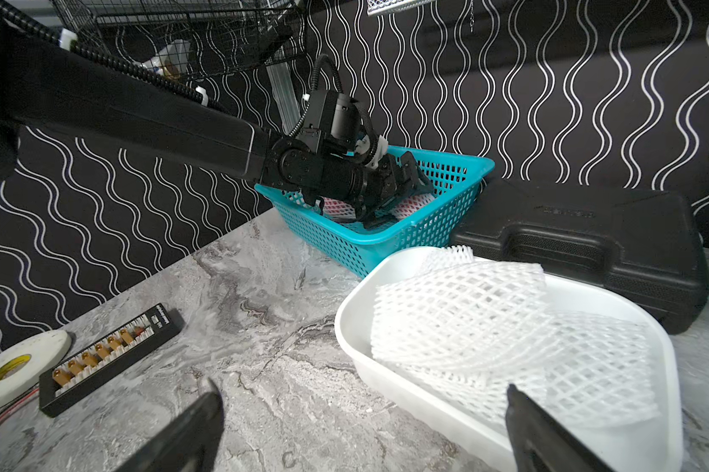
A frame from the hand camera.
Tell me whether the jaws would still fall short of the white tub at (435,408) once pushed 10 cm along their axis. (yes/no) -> no
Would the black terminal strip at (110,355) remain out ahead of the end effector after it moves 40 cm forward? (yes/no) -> no
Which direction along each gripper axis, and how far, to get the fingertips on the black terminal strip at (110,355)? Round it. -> left: 32 cm; down: 18 cm; forward: 19 cm
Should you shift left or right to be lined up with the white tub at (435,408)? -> right
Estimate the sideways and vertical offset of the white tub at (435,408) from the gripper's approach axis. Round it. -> right: 5 cm; down: 9 cm
